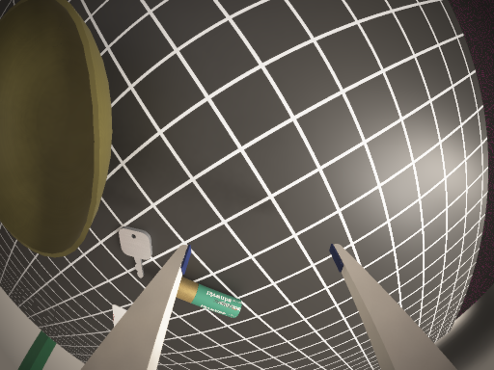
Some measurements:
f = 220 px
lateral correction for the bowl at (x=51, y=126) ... left
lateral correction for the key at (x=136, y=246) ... left
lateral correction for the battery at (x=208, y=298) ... left
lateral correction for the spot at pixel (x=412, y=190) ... right
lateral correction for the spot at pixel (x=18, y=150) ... left
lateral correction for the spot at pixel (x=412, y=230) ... right
